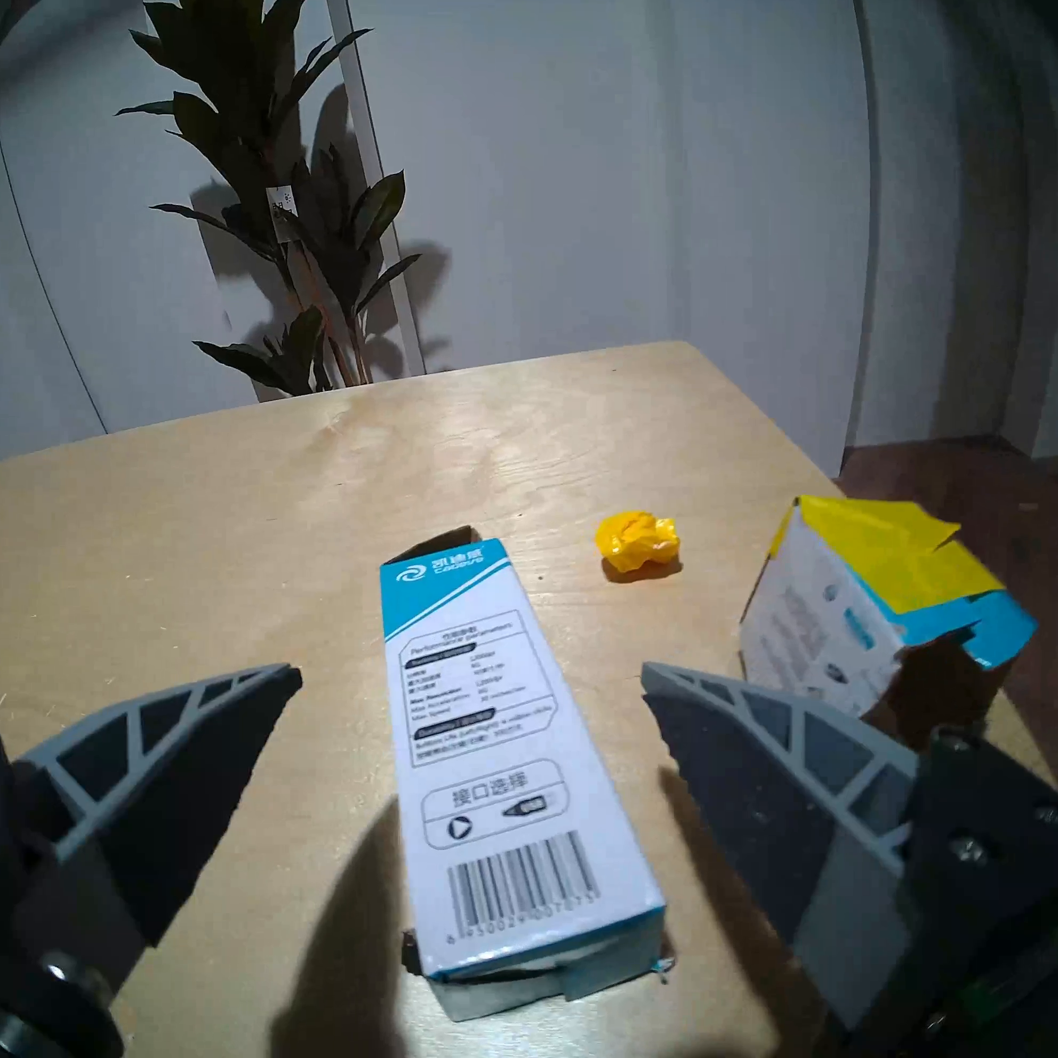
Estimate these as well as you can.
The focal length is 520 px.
Say the depth of the crushed yellow-and-blue box located at (874, 614).
10.5 centimeters
how wide the crumpled yellow paper ball located at (638, 550) is?
3.3 centimeters
In terms of depth, which comes first from the camera: the crumpled yellow paper ball located at (638, 550) or the slim blue-and-white carton located at (491, 754)?
the slim blue-and-white carton
